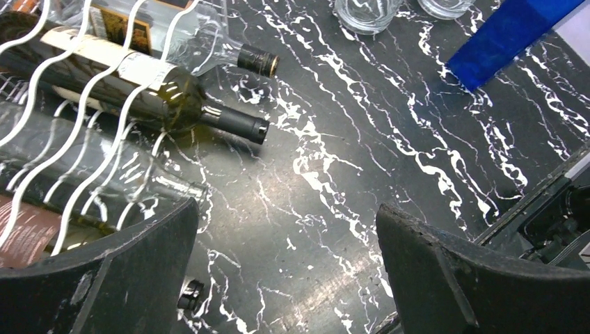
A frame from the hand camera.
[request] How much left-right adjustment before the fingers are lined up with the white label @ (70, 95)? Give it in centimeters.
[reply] 23 centimeters to the left
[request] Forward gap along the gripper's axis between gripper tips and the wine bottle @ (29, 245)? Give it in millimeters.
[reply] 26 millimeters
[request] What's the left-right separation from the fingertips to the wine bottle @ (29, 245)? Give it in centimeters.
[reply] 21 centimeters to the left
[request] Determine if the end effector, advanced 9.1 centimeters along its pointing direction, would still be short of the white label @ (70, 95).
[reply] yes
